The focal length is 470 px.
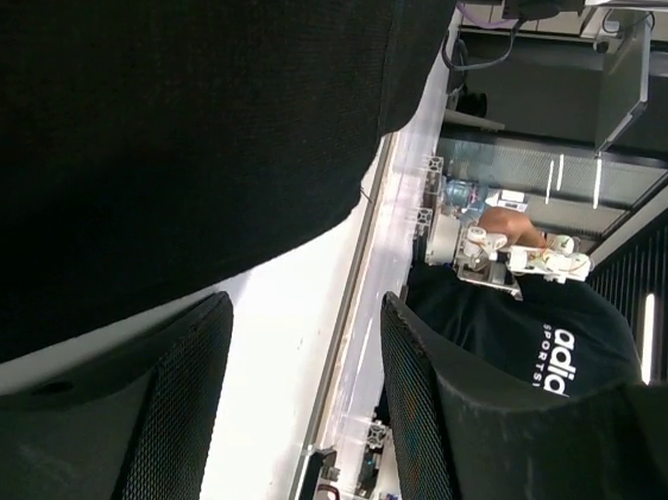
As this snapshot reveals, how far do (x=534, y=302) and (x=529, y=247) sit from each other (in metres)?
0.15

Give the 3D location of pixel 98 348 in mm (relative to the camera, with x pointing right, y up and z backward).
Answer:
(-48, -20, -93)

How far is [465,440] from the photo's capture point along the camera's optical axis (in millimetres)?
56

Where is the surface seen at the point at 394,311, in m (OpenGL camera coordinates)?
(0.016, -0.017, -0.126)

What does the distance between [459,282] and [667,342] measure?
233.4 cm

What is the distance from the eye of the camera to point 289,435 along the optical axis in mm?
270

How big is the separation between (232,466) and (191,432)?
9.6 cm

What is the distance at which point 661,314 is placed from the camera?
2.76 m

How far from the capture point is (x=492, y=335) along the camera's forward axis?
1.02 m

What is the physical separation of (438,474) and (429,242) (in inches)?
40.67

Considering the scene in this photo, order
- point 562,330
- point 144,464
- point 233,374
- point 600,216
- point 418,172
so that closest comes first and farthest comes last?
point 144,464 < point 233,374 < point 418,172 < point 562,330 < point 600,216

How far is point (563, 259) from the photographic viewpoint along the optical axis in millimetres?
963

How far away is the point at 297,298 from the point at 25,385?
15.6cm

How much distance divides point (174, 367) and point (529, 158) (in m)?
4.06

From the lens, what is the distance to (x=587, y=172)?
3570mm

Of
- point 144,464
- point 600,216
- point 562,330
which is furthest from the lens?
point 600,216

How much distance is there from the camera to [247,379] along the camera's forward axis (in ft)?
0.59

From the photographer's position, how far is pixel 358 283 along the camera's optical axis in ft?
1.21

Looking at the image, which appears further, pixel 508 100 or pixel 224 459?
pixel 508 100

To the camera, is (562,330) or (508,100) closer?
(562,330)

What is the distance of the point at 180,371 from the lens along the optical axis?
9.4 cm

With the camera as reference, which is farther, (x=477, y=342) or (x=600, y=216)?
(x=600, y=216)

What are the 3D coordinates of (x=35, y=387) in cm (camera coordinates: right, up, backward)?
(-4.8, -2.2, -7.3)
